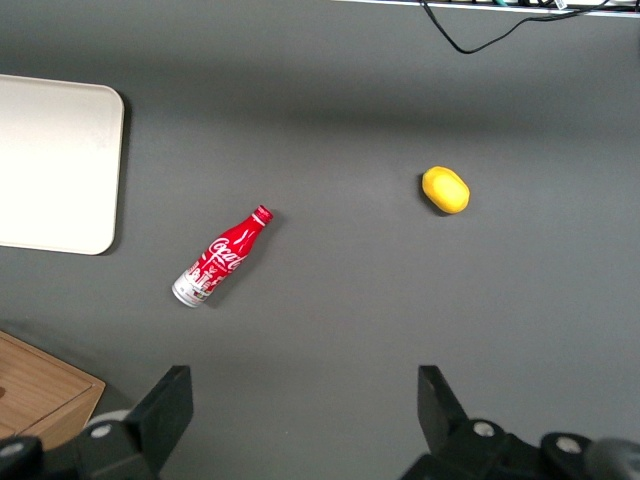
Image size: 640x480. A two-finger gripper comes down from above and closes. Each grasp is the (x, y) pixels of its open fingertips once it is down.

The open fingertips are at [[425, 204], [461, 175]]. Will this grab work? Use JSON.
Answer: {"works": true}

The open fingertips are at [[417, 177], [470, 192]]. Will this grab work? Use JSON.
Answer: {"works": true}

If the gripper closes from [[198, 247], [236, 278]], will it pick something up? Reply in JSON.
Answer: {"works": true}

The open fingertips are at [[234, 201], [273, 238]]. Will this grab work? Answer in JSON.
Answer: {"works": false, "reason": "off_balance"}

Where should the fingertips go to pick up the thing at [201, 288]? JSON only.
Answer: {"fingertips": [[208, 240], [240, 273]]}

